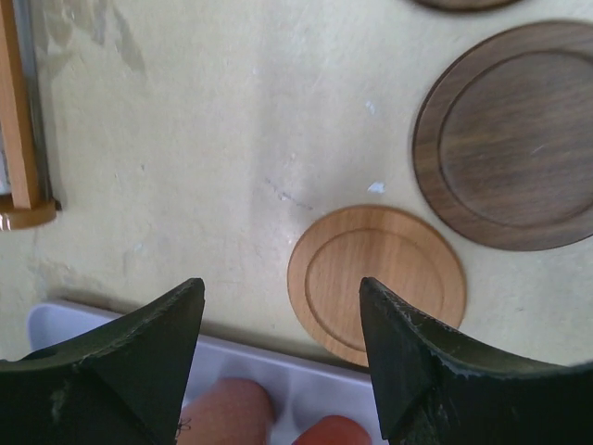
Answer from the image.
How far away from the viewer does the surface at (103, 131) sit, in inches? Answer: approx. 8.5 in
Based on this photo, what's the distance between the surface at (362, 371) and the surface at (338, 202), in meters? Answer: approx. 0.100 m
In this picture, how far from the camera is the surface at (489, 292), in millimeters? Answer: approx. 171 mm
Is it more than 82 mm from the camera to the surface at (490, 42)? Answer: yep
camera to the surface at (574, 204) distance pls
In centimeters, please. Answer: approx. 14.4 cm
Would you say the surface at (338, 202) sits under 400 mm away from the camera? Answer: yep
